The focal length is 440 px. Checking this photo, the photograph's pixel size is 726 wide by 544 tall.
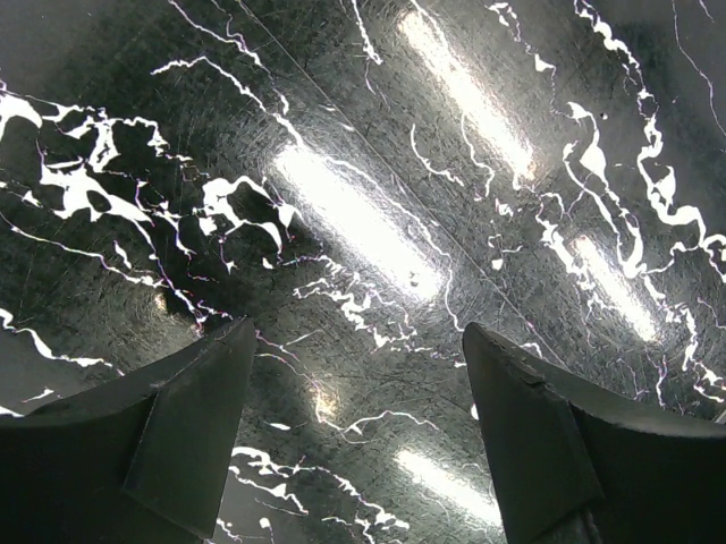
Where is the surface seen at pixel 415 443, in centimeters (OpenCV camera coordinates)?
(3.0, 9.8, 25.8)

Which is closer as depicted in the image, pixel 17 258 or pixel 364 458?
pixel 17 258

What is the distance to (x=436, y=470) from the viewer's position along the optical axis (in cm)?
26.9

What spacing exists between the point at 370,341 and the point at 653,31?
22.6 centimetres

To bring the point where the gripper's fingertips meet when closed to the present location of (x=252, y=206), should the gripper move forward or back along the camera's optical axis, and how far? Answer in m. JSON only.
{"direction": "forward", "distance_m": 0.044}

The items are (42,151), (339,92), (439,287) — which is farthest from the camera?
(439,287)

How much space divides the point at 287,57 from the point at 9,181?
11.6cm

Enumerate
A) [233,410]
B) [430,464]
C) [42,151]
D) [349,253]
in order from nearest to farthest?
[233,410]
[42,151]
[349,253]
[430,464]

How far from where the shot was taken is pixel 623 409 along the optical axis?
0.079 m

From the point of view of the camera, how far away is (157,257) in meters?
0.186

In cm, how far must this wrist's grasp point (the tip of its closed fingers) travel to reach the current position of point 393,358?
9.3

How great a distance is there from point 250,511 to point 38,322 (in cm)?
14.0

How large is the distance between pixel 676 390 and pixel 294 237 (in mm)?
308

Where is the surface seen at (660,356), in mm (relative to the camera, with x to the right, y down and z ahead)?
(209, 57, 308)

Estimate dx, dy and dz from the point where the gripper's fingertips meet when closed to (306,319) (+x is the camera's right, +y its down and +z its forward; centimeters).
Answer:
(-2.6, 0.2, 6.6)

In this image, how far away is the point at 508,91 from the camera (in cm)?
21.8

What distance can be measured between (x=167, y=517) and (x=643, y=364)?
32.0cm

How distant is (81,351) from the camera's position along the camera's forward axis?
0.611 ft

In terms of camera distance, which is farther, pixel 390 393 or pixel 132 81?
pixel 390 393

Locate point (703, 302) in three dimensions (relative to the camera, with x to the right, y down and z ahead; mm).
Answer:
(239, 18, 308)

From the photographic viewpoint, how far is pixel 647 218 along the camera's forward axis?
0.270 meters

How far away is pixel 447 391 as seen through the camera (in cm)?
25.5

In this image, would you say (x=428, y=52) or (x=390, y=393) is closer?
(x=428, y=52)

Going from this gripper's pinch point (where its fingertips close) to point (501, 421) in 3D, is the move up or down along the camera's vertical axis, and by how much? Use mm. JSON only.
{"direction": "down", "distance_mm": 18}

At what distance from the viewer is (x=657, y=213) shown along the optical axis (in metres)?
0.271

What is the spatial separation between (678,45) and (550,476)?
10.57 inches

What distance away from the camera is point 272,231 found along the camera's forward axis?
199 millimetres
